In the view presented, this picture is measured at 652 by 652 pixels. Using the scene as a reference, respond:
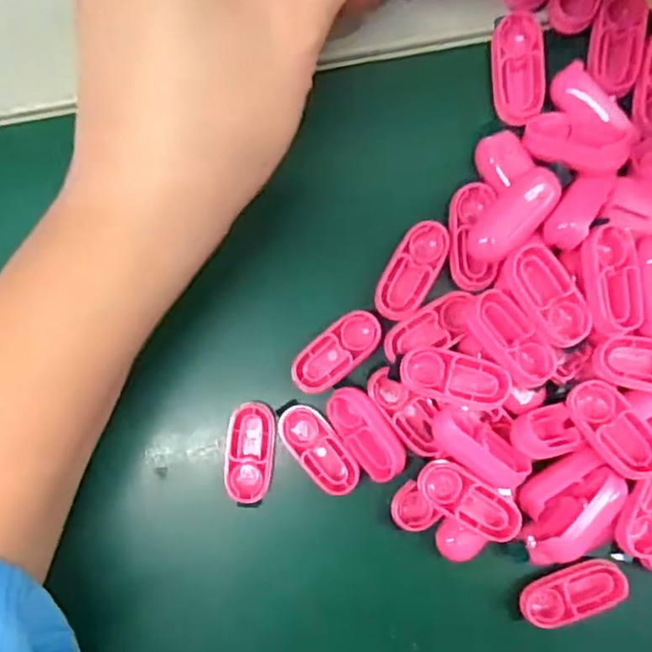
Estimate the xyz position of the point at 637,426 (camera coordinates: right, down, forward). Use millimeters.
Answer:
(94, 34, 199)

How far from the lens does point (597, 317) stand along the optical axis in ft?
0.671

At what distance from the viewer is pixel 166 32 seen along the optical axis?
150 millimetres

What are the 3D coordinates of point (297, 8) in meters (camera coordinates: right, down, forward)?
(-0.008, -0.072, 0.161)

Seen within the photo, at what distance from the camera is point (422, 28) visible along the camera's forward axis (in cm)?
23.6

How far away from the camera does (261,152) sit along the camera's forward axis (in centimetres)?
16.5

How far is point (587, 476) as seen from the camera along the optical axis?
0.675 ft

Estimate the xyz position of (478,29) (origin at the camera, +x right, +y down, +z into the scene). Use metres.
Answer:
(0.049, -0.096, 0.236)

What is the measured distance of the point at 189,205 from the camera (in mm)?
155

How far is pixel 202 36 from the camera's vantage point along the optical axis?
5.97 inches

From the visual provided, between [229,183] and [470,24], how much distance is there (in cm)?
12.2

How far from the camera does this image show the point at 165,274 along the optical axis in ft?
0.529

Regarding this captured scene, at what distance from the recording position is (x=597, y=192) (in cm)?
21.3
